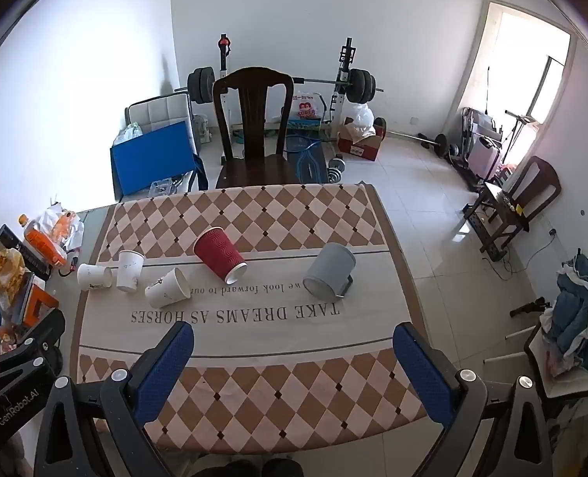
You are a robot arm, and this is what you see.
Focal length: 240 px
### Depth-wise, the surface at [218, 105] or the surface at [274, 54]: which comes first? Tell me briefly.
The surface at [218, 105] is closer to the camera.

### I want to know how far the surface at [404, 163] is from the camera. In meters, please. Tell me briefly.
Somewhere near 2.17 metres.

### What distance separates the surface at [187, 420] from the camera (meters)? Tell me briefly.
0.34 metres.

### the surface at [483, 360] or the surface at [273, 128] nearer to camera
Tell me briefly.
The surface at [483, 360] is nearer the lens.

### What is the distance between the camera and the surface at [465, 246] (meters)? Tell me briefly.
It's 1.59 metres away.

